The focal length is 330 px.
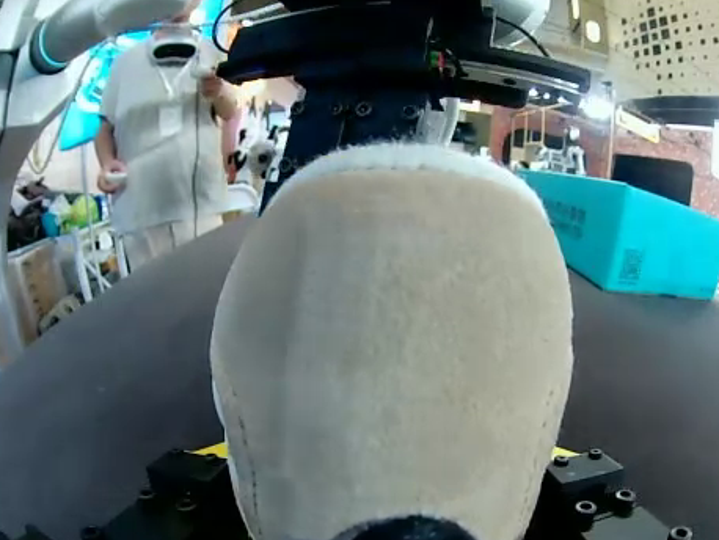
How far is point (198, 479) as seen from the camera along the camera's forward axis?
0.201 ft

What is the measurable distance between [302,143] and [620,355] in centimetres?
27.1

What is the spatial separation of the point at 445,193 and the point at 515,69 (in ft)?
0.238

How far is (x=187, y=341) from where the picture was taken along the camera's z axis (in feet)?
0.745

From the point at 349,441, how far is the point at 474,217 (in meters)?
0.039

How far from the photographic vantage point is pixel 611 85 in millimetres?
4049

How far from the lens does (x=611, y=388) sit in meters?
0.163

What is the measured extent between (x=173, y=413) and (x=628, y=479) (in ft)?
0.797

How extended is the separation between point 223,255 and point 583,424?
1.547ft

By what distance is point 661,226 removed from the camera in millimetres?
299

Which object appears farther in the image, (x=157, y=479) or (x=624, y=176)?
(x=624, y=176)

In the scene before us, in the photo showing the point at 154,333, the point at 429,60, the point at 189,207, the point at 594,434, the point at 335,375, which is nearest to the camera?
the point at 335,375

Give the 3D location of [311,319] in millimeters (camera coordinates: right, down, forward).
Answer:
(-7, 7, 50)

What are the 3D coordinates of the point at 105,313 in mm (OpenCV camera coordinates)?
(-273, 34, 275)

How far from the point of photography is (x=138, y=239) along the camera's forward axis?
812mm

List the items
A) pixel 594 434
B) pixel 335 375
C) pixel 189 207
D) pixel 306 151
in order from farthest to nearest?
pixel 189 207
pixel 594 434
pixel 306 151
pixel 335 375

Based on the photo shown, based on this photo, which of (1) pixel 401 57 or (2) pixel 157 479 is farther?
(1) pixel 401 57

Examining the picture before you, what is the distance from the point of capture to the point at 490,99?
9.9 cm

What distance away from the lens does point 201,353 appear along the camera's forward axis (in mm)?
212

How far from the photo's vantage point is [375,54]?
0.280 ft

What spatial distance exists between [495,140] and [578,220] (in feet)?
21.156

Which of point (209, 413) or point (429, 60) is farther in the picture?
point (209, 413)

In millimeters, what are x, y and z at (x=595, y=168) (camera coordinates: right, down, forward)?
(3974, -1921, 4461)
